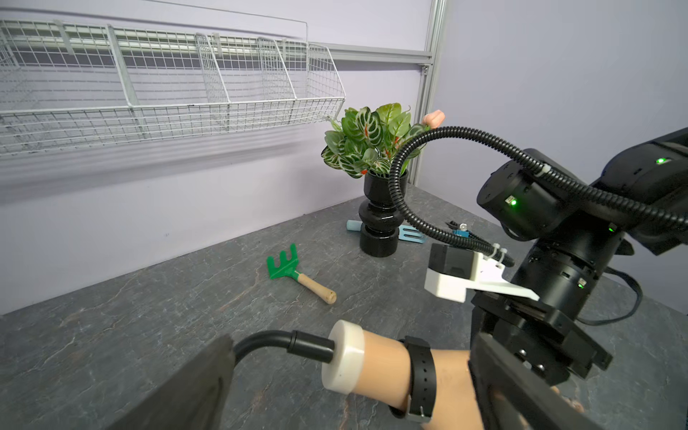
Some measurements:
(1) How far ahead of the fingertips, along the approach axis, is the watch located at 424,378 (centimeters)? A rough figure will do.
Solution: 6 centimeters
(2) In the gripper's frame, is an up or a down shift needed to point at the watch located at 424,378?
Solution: Down
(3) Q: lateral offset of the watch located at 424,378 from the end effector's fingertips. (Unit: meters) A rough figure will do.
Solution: Right by 0.06 meters
